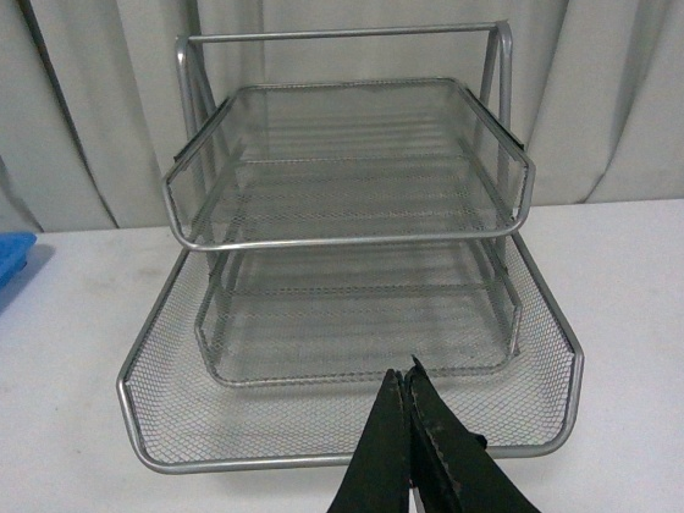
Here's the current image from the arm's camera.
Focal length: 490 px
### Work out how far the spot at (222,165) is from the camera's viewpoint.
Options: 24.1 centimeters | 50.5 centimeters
50.5 centimeters

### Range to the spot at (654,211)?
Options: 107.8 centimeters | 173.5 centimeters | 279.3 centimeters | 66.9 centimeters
66.9 centimeters

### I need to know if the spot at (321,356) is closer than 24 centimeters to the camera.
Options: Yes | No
No

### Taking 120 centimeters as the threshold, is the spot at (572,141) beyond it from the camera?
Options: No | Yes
No

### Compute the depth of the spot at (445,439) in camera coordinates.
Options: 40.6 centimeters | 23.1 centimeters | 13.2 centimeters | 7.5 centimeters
7.5 centimeters

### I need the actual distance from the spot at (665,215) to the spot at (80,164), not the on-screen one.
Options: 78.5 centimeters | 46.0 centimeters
78.5 centimeters

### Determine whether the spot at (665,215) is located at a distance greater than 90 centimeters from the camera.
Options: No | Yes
No

